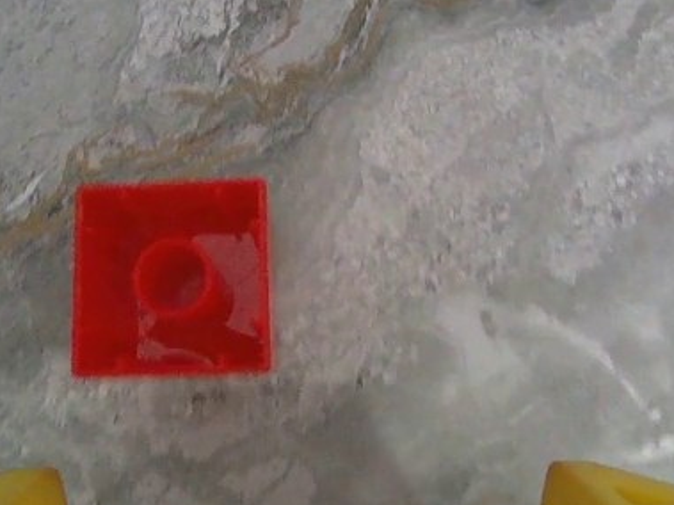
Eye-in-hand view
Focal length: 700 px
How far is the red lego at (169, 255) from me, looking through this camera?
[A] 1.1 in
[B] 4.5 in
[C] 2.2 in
[B]

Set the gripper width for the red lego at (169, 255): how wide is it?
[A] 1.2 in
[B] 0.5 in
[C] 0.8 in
[A]

